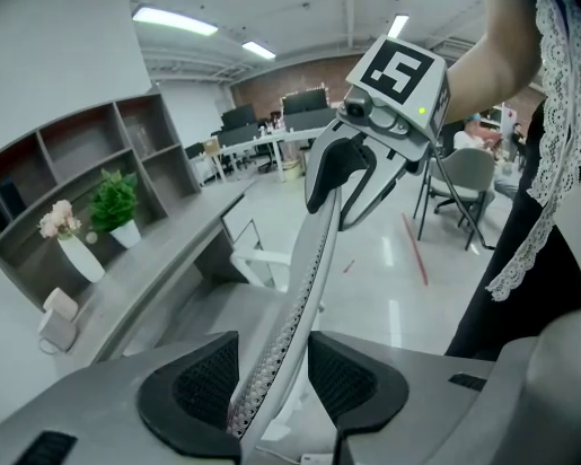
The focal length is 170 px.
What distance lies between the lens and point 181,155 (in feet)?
2.440

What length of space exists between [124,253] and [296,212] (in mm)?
1671

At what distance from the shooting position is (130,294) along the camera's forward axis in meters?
0.299

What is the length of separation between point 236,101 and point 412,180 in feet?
17.214

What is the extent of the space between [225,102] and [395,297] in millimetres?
6194

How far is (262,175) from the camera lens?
136.14 inches

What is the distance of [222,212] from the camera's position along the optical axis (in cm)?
59.8

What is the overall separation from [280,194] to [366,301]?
1905 mm

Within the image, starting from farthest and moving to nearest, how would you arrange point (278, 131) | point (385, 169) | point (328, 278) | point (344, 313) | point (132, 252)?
1. point (278, 131)
2. point (328, 278)
3. point (344, 313)
4. point (132, 252)
5. point (385, 169)

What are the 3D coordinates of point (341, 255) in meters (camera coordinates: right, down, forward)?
(0.392, 0.173, 1.293)

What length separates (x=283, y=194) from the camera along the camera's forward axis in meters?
2.451

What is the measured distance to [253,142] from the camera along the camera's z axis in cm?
254.4

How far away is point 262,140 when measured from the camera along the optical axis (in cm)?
249.3

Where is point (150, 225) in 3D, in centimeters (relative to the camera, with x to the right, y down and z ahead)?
(-63.8, -4.8, 63.5)

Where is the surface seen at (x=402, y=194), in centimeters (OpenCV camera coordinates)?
(133.8, -46.8, 189.4)

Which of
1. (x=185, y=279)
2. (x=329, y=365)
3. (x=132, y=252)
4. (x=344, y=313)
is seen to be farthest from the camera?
(x=344, y=313)

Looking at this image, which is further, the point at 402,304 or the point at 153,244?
the point at 402,304

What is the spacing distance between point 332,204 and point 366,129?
3.47 inches

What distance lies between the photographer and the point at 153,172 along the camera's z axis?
0.686m

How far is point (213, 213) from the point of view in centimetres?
58.1

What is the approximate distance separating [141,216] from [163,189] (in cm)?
19.8

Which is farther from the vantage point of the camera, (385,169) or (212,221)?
(212,221)
